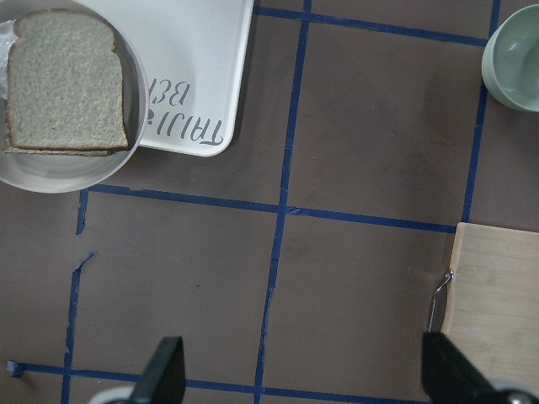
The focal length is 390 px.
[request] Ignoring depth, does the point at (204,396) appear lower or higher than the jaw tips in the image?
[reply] lower
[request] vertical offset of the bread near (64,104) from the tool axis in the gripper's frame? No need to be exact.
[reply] up by 13 centimetres
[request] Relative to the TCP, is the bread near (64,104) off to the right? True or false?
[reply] false
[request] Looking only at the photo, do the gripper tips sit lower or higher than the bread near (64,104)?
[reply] lower
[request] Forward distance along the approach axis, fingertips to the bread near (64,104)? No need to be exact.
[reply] 22 centimetres
